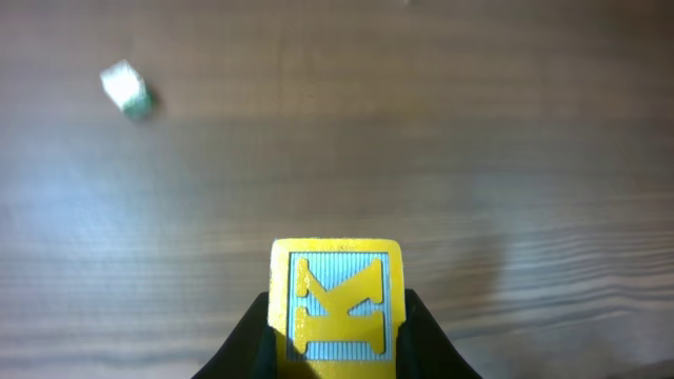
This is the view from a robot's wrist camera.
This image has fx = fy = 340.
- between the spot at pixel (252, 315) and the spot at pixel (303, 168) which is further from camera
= spot at pixel (303, 168)
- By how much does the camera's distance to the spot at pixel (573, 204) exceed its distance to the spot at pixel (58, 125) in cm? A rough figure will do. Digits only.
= 11
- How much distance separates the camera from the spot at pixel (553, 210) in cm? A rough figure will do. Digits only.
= 43
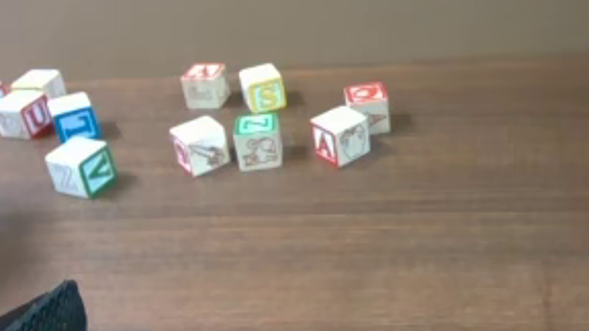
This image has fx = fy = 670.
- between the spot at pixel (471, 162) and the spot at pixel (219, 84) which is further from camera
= spot at pixel (219, 84)
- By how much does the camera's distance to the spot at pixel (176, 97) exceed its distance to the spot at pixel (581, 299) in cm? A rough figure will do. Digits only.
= 28
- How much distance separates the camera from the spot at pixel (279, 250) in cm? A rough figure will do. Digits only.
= 41
